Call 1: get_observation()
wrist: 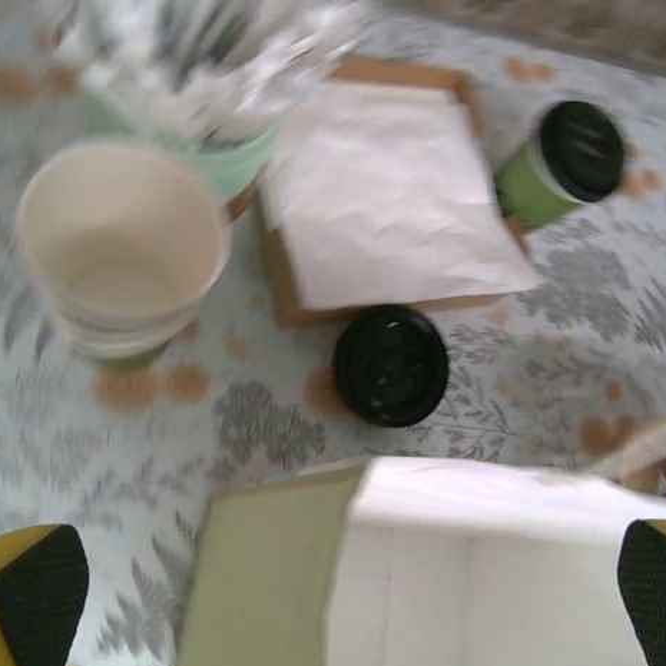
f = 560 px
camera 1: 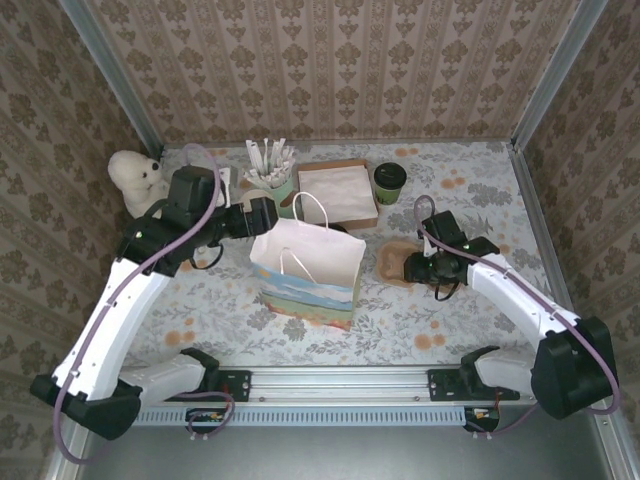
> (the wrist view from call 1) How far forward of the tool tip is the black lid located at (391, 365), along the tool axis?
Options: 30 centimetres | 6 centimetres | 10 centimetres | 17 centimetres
30 centimetres
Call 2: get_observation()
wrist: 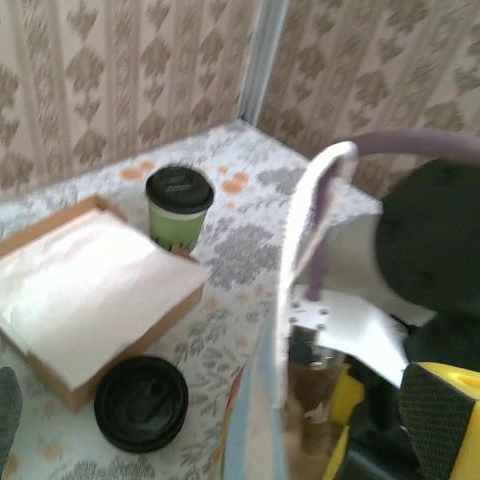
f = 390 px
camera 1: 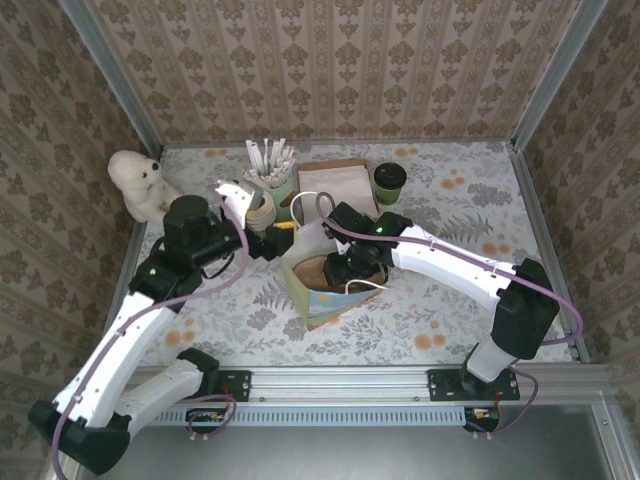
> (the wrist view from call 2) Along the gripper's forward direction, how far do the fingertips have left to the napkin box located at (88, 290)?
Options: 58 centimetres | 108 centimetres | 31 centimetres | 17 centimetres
31 centimetres
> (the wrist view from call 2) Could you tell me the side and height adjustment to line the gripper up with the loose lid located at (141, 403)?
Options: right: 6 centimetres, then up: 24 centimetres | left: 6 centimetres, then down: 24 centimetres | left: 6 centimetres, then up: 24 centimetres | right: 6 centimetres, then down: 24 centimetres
left: 6 centimetres, then down: 24 centimetres
